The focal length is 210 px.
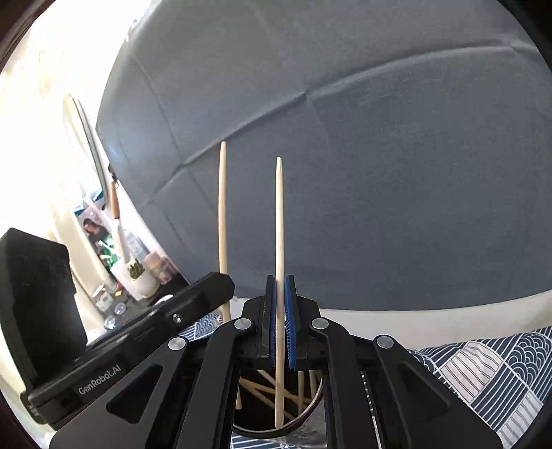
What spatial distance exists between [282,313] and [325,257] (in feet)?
0.53

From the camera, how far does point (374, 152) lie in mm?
160

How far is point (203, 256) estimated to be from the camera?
448mm

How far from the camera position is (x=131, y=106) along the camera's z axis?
0.27 m

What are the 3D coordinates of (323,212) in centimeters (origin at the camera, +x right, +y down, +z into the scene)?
(5.1, -1.9, 22.7)

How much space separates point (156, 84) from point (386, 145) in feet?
1.02

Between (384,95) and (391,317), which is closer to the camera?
(384,95)

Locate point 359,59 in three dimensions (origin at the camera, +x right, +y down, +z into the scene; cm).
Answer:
(6.5, -13.2, 11.6)

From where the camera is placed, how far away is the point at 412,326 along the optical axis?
0.785ft

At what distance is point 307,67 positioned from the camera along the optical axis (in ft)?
0.46

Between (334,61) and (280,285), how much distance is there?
0.17m

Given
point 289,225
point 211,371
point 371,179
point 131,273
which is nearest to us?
point 211,371

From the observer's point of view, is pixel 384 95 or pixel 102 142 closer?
pixel 384 95

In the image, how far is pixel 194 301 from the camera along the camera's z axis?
0.343 ft

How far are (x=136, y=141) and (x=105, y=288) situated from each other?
0.94m

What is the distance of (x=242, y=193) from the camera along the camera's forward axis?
26.8 cm

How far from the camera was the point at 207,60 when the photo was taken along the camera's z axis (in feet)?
0.56

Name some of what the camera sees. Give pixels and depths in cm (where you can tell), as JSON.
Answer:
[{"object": "holder", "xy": [311, 414]}, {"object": "navy-and-white patterned cloth", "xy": [483, 373]}, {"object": "potted plant", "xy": [138, 276], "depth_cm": 56.5}]
